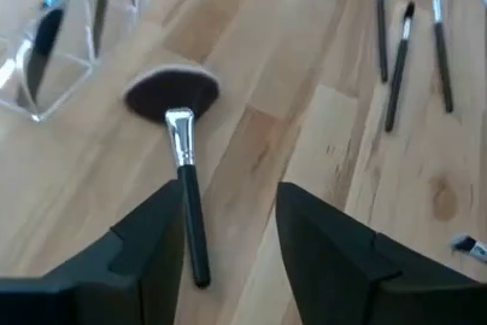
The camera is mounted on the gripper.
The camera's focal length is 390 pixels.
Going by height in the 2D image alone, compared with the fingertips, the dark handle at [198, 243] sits lower.
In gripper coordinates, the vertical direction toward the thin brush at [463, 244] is down.
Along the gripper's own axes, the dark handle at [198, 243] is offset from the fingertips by 1 cm left, 8 cm down and 10 cm forward.
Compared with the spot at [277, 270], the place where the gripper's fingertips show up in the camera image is higher.
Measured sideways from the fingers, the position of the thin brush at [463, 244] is 16 cm right.
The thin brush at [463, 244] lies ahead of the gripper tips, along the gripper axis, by 12 cm.
